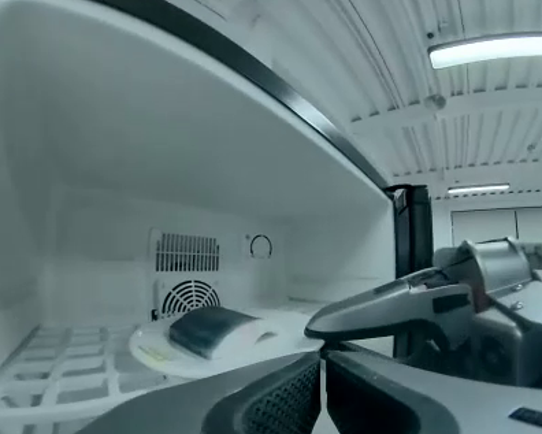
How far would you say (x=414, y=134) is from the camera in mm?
2923

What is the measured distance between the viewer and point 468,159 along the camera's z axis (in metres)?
3.038

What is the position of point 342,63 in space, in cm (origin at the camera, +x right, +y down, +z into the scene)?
(71.4, -178.7, 204.1)

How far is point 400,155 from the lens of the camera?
3622mm

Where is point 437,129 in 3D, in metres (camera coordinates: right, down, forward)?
(2.581, -1.567, 2.606)

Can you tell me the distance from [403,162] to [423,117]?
1.829 meters

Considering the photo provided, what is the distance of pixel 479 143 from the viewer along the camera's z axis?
248.4 cm

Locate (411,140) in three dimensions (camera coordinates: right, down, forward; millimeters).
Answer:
(2398, -1478, 3086)

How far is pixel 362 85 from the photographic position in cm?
228.2

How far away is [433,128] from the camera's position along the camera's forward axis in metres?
2.614

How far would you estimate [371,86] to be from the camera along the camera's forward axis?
7.441 ft

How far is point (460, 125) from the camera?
91.28 inches

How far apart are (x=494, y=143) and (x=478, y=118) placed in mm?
912

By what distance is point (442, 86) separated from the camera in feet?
6.026

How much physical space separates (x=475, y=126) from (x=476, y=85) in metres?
0.979

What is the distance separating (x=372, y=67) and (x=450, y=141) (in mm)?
2166

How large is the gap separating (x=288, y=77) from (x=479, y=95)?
2384 mm

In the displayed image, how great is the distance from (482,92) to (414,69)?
1.014 m
